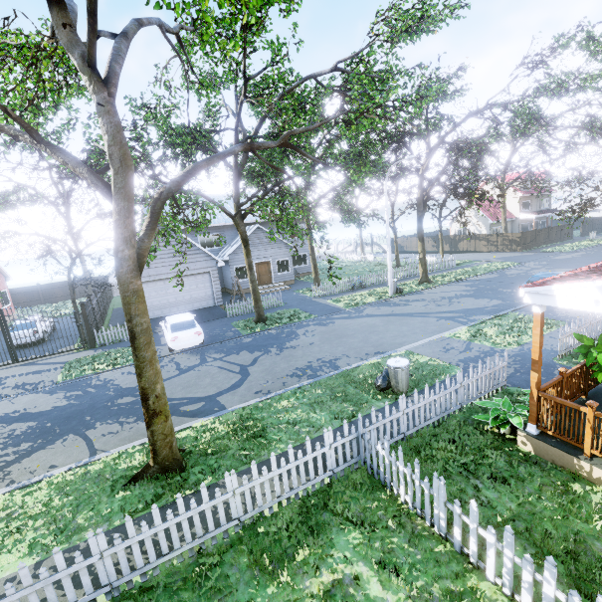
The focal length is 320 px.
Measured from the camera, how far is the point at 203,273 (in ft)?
71.4

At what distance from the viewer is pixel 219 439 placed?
8.51 metres

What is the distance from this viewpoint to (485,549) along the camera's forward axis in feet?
15.9

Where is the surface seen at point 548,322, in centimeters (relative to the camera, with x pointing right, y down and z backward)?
(1067, 95, -1371)

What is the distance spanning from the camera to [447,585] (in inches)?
175

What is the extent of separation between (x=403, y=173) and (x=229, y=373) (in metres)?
21.3

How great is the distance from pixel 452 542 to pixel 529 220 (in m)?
52.0

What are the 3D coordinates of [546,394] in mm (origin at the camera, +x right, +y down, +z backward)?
(4850, 1849, -6292)

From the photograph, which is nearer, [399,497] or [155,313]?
[399,497]

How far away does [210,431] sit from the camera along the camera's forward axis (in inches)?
347

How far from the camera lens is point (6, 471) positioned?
327 inches

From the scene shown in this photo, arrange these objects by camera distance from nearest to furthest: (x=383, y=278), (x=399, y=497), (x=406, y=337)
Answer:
(x=399, y=497)
(x=406, y=337)
(x=383, y=278)

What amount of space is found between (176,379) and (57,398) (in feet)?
14.6

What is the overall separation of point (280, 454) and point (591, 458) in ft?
20.0

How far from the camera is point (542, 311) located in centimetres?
605

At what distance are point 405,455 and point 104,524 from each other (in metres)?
6.24

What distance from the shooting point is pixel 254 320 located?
19.1 metres

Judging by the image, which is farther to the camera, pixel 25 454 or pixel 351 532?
pixel 25 454

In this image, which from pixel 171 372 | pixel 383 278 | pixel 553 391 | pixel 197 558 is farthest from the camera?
pixel 383 278

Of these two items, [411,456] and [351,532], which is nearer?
[351,532]

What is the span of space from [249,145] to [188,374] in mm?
9226

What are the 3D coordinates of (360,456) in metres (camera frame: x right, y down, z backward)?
(1.28, 3.34, -6.87)

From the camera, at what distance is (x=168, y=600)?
4727 mm
